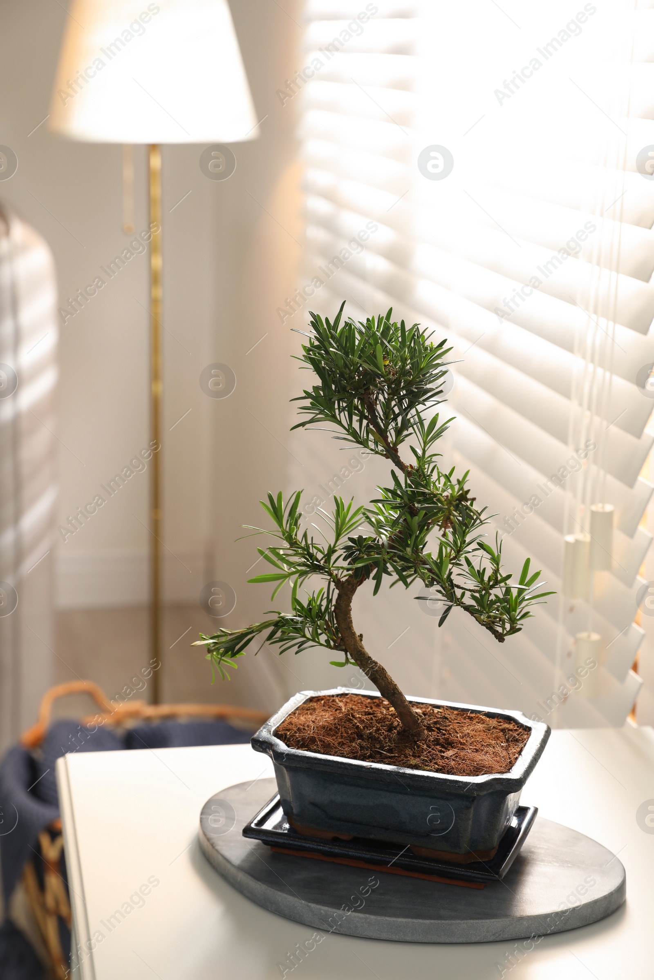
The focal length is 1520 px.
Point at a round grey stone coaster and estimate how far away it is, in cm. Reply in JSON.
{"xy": [411, 903], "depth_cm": 100.2}
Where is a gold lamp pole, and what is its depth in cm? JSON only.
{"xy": [156, 419], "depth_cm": 258.3}
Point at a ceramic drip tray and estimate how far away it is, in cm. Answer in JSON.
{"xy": [389, 851], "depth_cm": 103.8}
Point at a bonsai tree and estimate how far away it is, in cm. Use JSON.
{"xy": [391, 523], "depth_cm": 104.0}
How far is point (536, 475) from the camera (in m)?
1.538
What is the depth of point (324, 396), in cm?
103.5
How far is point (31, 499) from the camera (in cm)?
232.8
